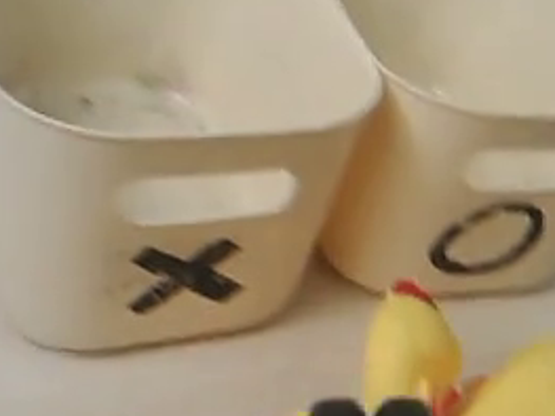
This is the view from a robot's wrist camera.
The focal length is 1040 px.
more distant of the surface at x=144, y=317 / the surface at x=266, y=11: The surface at x=266, y=11.
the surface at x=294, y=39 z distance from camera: 0.564 metres.
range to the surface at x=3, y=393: 0.485 metres.
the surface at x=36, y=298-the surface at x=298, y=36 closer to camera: The surface at x=36, y=298.
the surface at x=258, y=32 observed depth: 0.605 metres.
